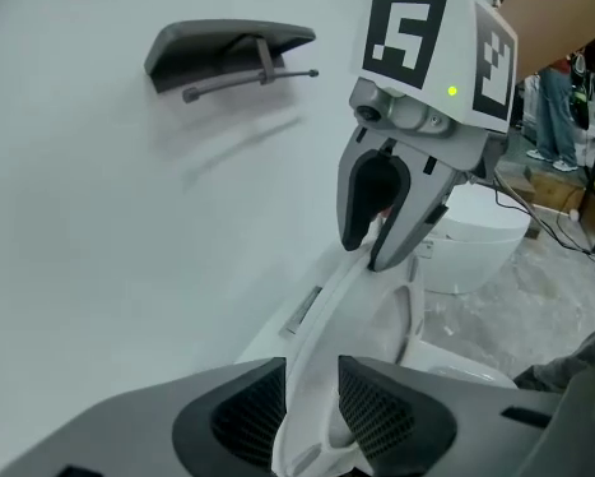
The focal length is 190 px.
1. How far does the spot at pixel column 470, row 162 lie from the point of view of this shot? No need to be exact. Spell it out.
three inches
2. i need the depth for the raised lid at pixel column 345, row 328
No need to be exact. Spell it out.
six inches
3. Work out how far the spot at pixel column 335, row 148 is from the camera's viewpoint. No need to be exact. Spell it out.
twenty-two inches
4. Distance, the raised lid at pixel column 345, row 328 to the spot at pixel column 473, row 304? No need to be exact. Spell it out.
forty-three inches
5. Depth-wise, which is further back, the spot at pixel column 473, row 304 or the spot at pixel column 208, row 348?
the spot at pixel column 473, row 304
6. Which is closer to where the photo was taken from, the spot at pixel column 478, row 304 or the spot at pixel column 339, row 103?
the spot at pixel column 339, row 103
